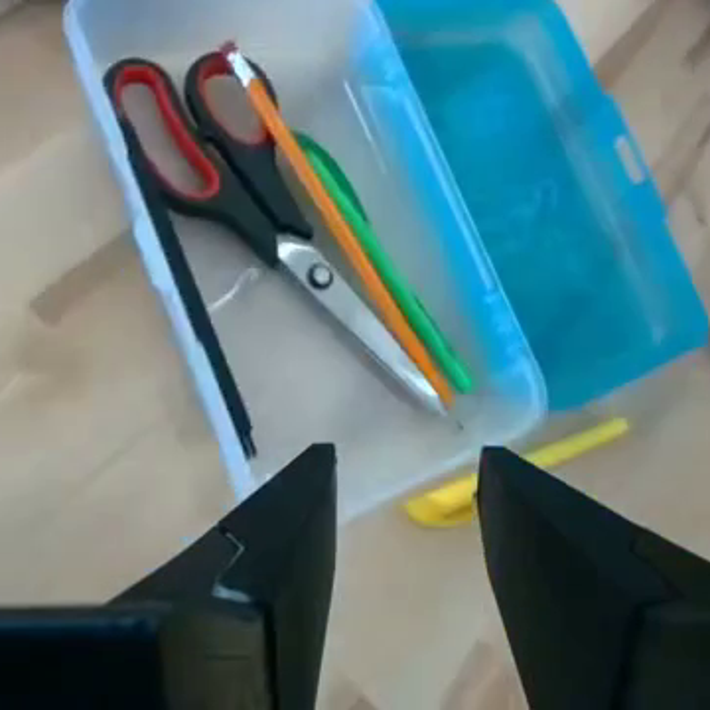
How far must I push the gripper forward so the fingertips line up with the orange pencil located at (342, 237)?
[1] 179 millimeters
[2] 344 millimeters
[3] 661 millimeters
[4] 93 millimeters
1
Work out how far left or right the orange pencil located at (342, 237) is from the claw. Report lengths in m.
Left by 0.014 meters
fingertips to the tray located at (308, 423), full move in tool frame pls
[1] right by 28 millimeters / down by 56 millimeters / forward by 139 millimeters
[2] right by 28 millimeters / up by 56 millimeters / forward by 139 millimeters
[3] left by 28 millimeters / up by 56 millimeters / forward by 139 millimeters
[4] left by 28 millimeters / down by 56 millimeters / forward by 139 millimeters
4
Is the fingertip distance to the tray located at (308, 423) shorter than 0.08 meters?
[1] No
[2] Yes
1
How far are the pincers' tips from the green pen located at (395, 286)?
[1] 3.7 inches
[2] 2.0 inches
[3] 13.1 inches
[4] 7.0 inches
4
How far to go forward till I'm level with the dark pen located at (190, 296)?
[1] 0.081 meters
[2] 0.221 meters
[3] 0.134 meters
3
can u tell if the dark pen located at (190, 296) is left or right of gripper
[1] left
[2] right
1
